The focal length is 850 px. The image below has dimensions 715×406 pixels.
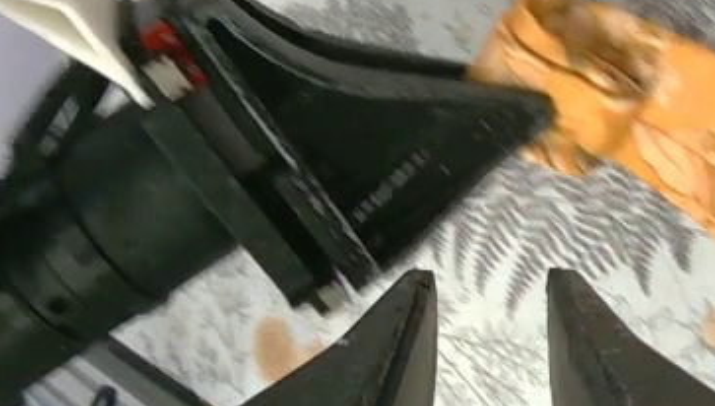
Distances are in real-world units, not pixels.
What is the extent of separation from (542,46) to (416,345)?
6.78 inches

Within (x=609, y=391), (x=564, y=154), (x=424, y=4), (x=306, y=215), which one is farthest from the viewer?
(x=424, y=4)

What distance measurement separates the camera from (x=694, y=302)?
28.9 centimetres

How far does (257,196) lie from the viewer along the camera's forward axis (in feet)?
0.800

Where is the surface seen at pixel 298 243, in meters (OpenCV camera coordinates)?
(-0.016, 0.012, 0.251)

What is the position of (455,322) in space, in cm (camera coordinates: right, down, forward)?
(4.4, 5.3, 37.6)

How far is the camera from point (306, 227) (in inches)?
9.83

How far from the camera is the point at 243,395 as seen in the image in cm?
50.8

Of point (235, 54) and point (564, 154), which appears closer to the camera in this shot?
point (235, 54)

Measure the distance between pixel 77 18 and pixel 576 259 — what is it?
0.199 metres

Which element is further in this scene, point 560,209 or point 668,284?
point 560,209

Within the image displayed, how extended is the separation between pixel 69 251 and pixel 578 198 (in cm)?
17.9

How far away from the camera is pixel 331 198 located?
25.2cm

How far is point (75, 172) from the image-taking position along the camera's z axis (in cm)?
25.0

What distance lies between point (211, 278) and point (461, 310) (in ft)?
0.650

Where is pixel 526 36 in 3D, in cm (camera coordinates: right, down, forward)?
(5.5, -5.3, 26.8)

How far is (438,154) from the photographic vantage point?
10.37 inches

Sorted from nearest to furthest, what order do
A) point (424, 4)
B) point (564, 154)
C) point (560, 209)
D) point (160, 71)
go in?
point (160, 71) < point (564, 154) < point (560, 209) < point (424, 4)

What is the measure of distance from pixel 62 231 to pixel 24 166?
0.026m

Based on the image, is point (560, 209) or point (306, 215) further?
point (560, 209)

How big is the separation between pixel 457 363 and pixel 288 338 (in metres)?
0.122

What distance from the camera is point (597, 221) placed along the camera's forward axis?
316 mm

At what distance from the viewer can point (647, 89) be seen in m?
0.276
